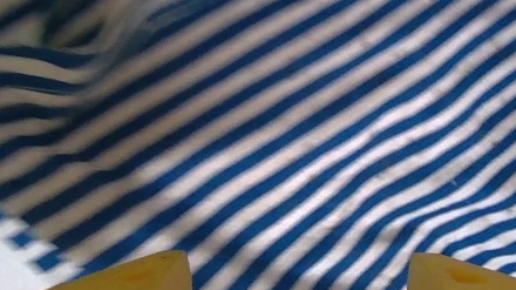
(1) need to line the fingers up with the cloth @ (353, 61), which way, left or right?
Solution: right
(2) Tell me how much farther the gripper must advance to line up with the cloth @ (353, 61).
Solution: 7.3 cm
